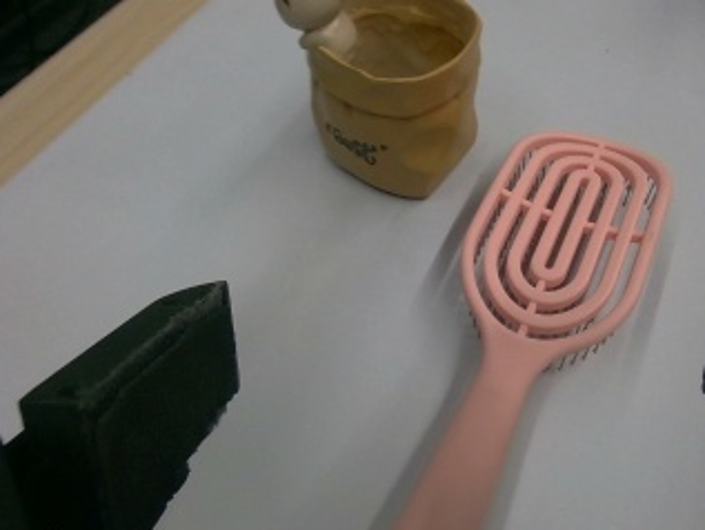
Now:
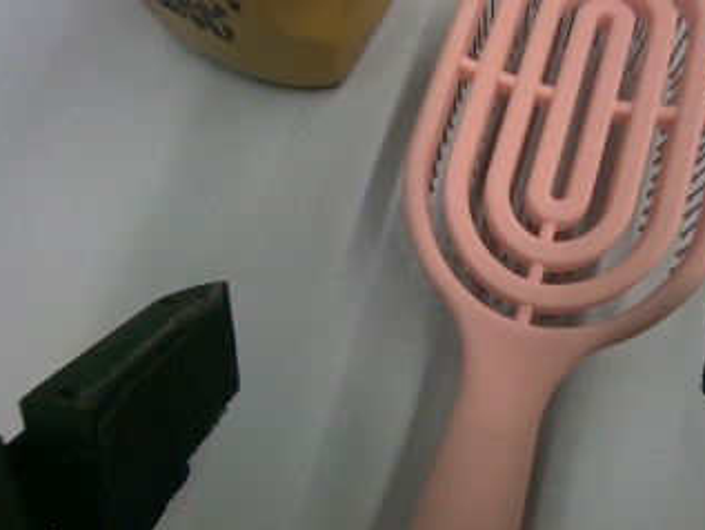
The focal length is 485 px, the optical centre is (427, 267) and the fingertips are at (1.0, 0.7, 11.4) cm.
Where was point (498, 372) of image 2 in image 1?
[503, 361]
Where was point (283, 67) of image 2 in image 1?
[396, 183]
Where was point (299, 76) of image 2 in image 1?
[404, 190]
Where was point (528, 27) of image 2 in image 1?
[540, 179]
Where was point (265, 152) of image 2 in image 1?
[374, 230]
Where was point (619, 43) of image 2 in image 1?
[591, 192]
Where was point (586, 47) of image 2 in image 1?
[572, 193]
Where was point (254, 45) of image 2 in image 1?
[383, 169]
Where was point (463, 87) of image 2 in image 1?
[501, 207]
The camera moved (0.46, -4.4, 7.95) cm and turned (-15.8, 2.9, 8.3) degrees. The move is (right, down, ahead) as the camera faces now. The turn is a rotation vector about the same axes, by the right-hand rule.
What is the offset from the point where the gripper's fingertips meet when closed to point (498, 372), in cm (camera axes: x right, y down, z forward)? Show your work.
Same point in image 1: (503, 361)
Lens distortion: small
Without the rotation = (503, 361) rotated by (15.8, -2.9, -8.3) degrees = (480, 216)
Parallax in y = 216 - 372 = -156 px
Pixels from centre = 216 - 267 = -51 px
Depth = (focal length * move down - pixels from centre * move ahead) / parallax = (485 * (-4.4) - (-51) * 7.95) / (-156) = (-2134 - (-405.45)) / (-156) = -1728.55 / (-156) = 11.1 cm
Right of the camera = (x - centre x) * depth / focal length = (498 - 427) * 11.1 / 485 = 1.6 cm
Down from the camera = (y - centre y) * depth / focal length = (372 - 267) * 11.1 / 485 = 2.4 cm
From the fingertips = (right, down, depth) - fingertips = (1.6, 2.4, 11.1) - (1.0, 0.7, 11.4) = (0.6, 1.7, -0.3) cm
Between the fingers? maybe
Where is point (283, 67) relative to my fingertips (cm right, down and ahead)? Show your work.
Same point in image 1: (396, 183)
Lens distortion: small
Without the rotation = (396, 183) rotated by (15.8, -2.9, -8.3) degrees = (344, 42)
Parallax in x = 344 - 283 = 61 px
Pixels from centre = 344 - 427 = -83 px
Depth = (focal length * move right - pixels from centre * move ahead) / parallax = (485 * 0.46 - (-83) * 7.95) / 61 = (223.1 - (-659.85)) / 61 = 882.95 / 61 = 14.5 cm
Right of the camera = (x - centre x) * depth / focal length = (283 - 427) * 14.5 / 485 = -4.3 cm
Down from the camera = (y - centre y) * depth / focal length = (67 - 267) * 14.5 / 485 = -6.0 cm
From the fingertips = (right, down, depth) - fingertips = (-4.3, -6.0, 14.5) - (1.0, 0.7, 11.4) = (-5.3, -6.7, 3.1) cm
Between the fingers? no
